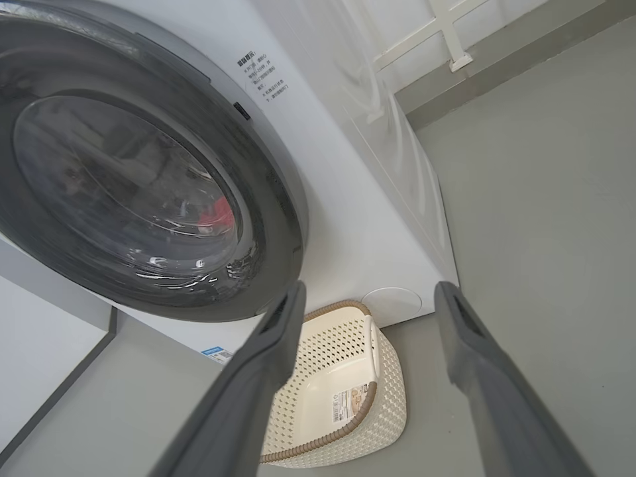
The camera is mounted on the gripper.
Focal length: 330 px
[request] What distance separates the surface at column 417, row 322 from the camera? No need to be exact. Reply in plain English.
[reply] Maybe 23 inches.
[request] Distance of the surface at column 38, row 206 from camera < 30 inches? True or false?
[reply] true
[request] How far does the camera sit from the surface at column 336, row 295? No need to be exact. Reply in plain English.
[reply] 22 inches from the camera.
